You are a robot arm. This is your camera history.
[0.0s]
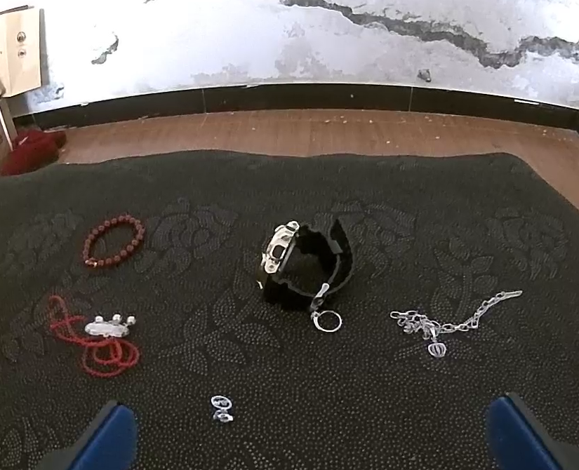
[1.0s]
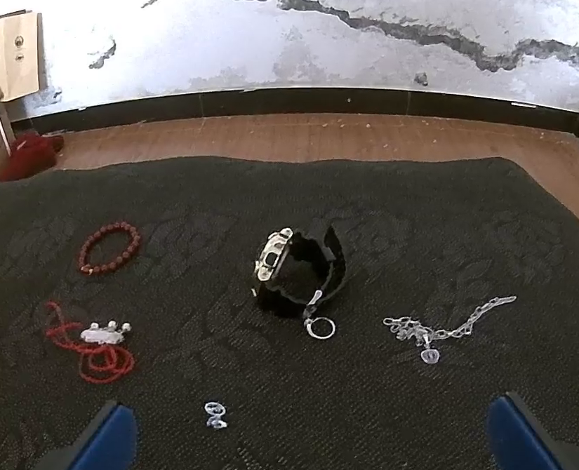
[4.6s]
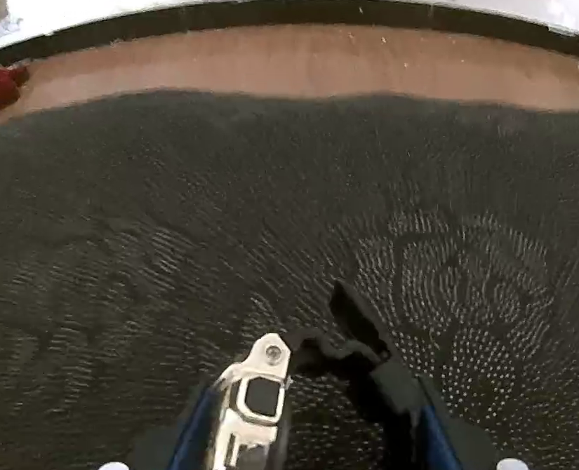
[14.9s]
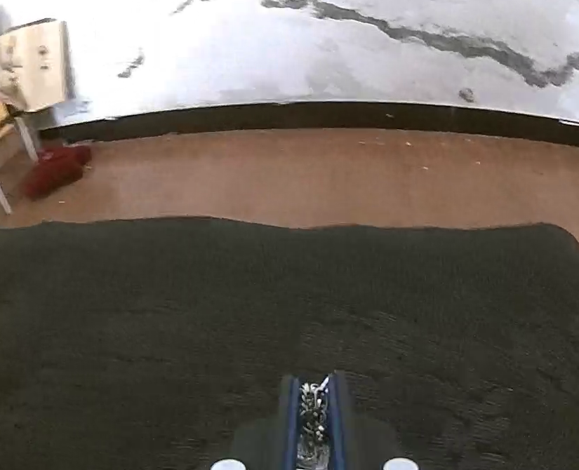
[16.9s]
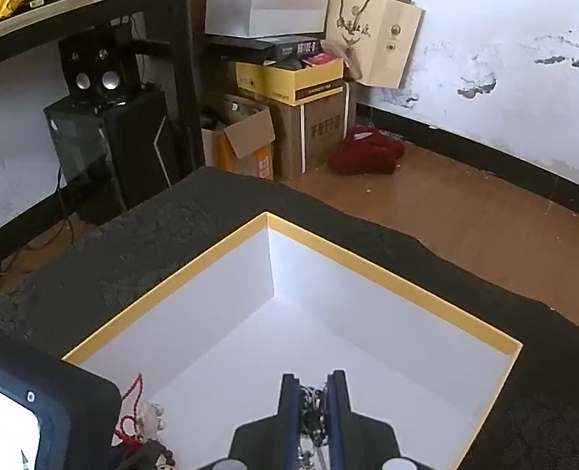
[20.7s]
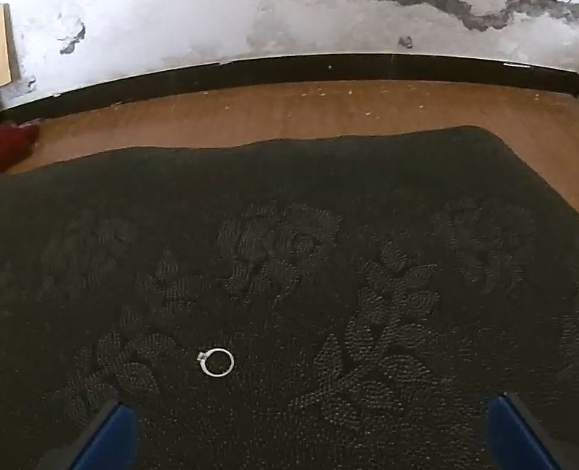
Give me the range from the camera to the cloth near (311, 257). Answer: About 31 cm.
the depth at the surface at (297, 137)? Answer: 127 cm or so.
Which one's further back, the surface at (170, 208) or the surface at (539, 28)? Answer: The surface at (539, 28) is farther.
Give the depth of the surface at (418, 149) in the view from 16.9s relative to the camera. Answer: It's 166 cm away.
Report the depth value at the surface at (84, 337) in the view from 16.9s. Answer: The depth is 41 cm.
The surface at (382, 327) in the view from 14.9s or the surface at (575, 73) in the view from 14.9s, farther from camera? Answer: My answer is the surface at (575, 73) in the view from 14.9s.
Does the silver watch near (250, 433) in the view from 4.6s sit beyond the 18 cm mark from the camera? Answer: no
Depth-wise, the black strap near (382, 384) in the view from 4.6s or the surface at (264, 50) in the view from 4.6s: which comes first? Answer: It's the black strap near (382, 384) in the view from 4.6s.
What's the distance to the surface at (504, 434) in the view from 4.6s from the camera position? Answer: Somewhere near 13 cm.
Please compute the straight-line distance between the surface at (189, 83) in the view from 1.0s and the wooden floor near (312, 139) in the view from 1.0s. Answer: Just about 54 cm.
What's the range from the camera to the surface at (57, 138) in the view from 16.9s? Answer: Close to 115 cm.
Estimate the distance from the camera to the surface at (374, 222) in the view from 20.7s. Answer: Roughly 33 cm.
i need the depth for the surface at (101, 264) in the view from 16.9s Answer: Approximately 50 cm.
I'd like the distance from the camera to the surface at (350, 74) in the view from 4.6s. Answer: 110 cm.
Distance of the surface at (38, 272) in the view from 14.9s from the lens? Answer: I'd estimate 41 cm.
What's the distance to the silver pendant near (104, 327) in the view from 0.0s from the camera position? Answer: I'd say 29 cm.
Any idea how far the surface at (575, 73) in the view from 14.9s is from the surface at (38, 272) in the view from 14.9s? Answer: Estimated: 168 cm.
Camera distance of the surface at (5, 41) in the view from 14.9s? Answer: I'd say 127 cm.
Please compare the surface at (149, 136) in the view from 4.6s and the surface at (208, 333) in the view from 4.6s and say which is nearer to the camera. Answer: Should be the surface at (208, 333) in the view from 4.6s.
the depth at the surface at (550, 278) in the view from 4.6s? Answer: Roughly 17 cm from the viewpoint.
